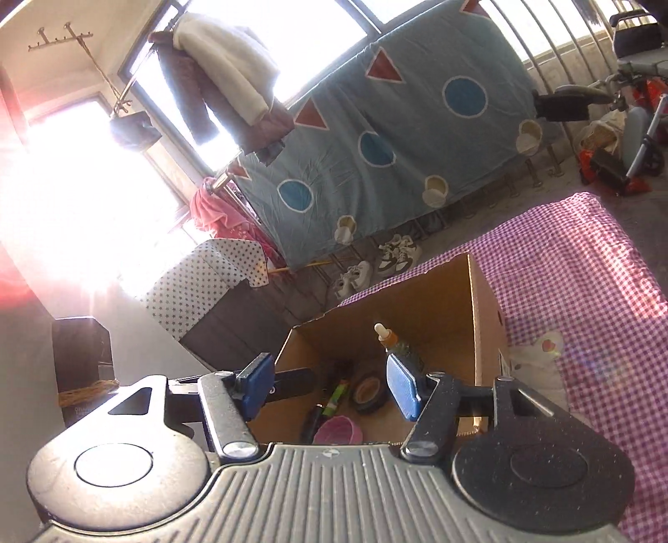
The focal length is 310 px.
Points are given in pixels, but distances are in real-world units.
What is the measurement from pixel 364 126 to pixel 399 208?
1.522 ft

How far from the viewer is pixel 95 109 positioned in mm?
1578

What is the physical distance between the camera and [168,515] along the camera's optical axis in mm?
37

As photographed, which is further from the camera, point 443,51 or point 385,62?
point 385,62

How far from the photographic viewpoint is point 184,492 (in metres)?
0.043

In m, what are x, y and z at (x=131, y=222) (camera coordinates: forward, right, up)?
(1.687, -1.285, 0.404)

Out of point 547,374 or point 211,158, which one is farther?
point 211,158

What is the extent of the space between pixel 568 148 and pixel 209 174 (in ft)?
7.449

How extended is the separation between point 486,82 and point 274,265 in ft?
5.350

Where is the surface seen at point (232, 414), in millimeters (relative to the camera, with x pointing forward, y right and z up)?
(69, -24, -32)

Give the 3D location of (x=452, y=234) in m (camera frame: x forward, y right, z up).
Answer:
(1.512, 0.625, 0.261)

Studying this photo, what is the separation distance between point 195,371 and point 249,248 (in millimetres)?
668

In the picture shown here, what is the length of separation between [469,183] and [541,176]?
0.411 m

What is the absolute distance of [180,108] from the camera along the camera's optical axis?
89.0 centimetres

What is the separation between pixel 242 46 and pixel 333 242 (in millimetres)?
1181

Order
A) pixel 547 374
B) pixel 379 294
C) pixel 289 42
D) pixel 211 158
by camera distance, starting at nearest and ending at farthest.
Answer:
pixel 547 374 → pixel 379 294 → pixel 289 42 → pixel 211 158

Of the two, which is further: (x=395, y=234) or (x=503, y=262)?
(x=395, y=234)

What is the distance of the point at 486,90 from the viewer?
106.6cm

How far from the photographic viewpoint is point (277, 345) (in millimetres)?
1456

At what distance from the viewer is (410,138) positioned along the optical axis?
132.6 cm

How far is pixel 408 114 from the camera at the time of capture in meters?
1.256

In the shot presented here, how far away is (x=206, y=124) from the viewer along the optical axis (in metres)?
0.921

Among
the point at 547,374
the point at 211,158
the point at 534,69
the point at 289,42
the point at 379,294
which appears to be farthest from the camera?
the point at 211,158
